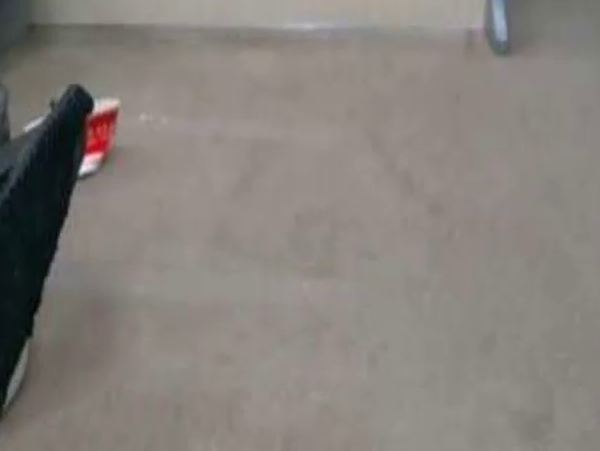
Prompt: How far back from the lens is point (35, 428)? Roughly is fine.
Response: Around 73 cm

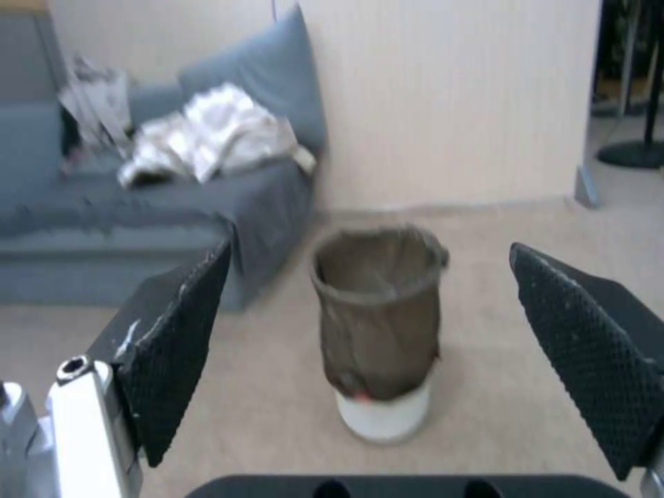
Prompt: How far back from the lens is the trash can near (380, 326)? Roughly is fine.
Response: Around 54 cm

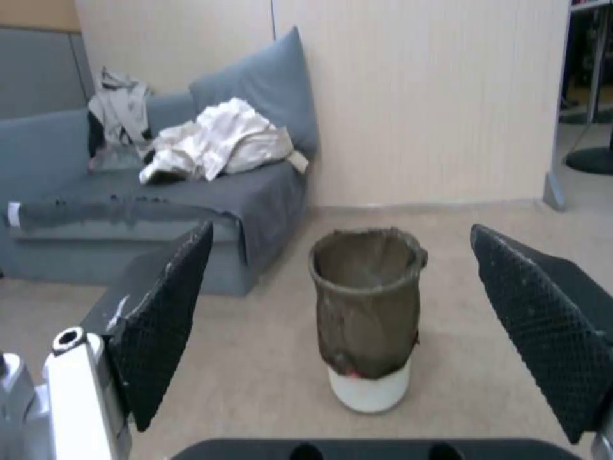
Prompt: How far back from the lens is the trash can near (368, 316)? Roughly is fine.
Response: Around 59 cm

